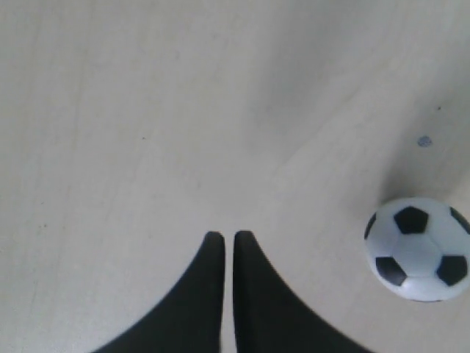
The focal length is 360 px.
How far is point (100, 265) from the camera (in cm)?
14.5
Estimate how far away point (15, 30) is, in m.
0.112
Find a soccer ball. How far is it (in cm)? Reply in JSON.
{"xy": [418, 249], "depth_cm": 11.1}
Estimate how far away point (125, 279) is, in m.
0.148
